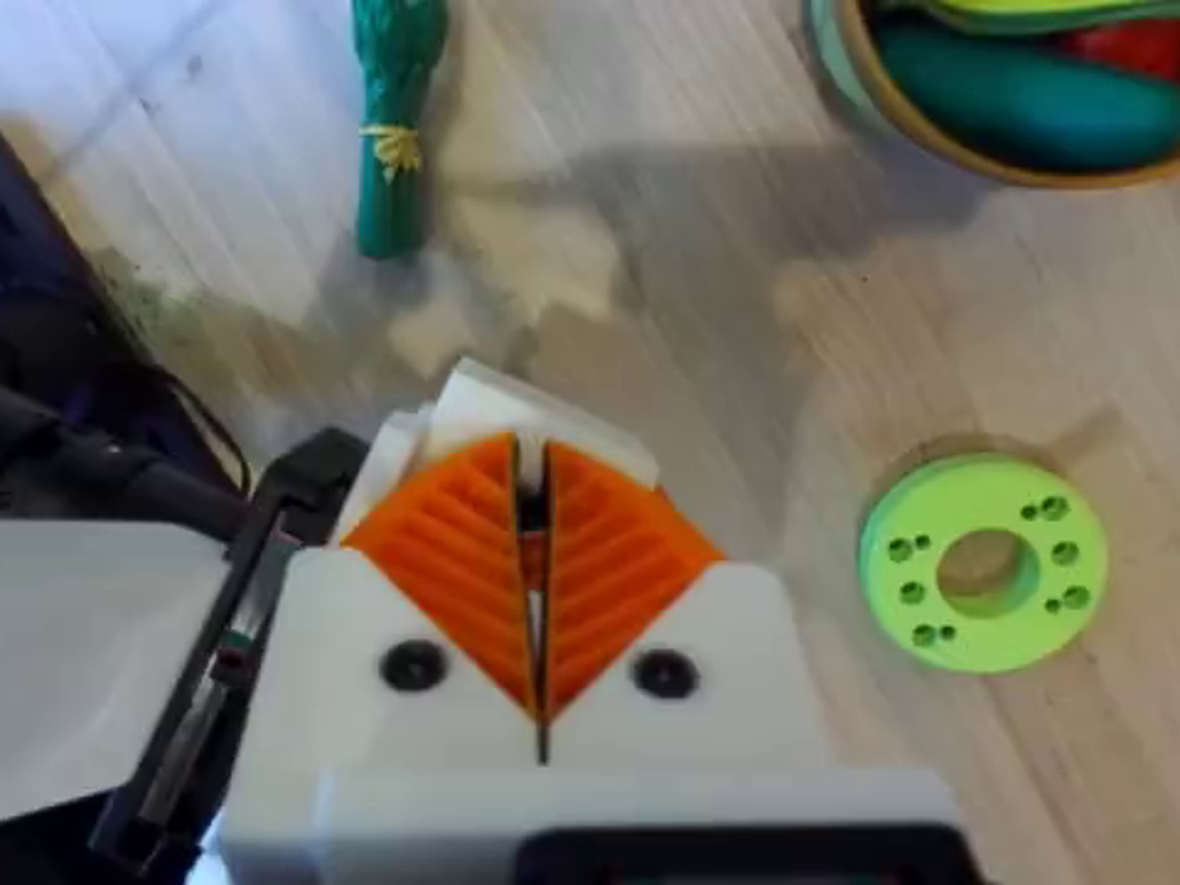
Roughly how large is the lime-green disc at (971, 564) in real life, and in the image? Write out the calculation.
Actual size: about 9.1 cm
Edge pixels: (859, 564), (1107, 564)
Size in the image = 1107 - 859 = 248 px
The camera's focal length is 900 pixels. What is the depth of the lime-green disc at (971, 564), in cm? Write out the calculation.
Depth = focal length * actual size / size in the image = 900 * 9.1 / 248 = 33.0 cm
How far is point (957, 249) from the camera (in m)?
0.337
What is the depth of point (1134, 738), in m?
0.379
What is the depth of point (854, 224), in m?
0.340
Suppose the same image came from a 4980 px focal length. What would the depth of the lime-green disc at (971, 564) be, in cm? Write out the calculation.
Depth = focal length * actual size / size in the image = 4980 * 9.1 / 248 = 182.7 cm
